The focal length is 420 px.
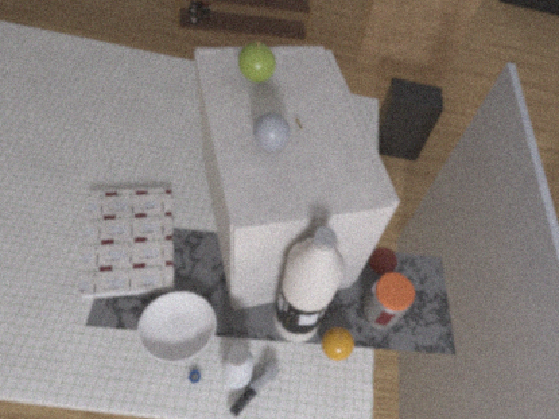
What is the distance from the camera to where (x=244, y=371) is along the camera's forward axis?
65.4 cm

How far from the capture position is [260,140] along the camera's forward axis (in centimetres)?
63.8

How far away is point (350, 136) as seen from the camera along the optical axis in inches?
27.83

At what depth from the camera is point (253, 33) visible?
254.9cm

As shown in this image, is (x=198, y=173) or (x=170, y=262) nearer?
(x=170, y=262)

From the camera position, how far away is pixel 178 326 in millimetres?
782

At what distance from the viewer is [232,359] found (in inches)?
24.96

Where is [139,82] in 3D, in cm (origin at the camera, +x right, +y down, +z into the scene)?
(-35.6, -32.5, 115.2)

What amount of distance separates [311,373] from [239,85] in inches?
20.83

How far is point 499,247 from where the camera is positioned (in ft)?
3.079

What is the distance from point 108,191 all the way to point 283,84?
0.436m

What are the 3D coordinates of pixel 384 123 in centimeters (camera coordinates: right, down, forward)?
(49.0, -40.0, 193.7)

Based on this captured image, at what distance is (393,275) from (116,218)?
562mm

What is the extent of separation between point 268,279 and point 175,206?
314 millimetres

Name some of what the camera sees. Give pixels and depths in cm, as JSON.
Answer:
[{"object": "bottle", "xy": [237, 367], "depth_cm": 64.4}, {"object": "bowl", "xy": [177, 326], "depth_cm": 78.1}, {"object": "ball", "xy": [271, 131], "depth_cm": 62.6}, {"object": "bolt", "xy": [255, 387], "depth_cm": 70.9}]

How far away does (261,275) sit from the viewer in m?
0.718

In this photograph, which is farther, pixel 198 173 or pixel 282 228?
pixel 198 173

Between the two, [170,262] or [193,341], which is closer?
[193,341]
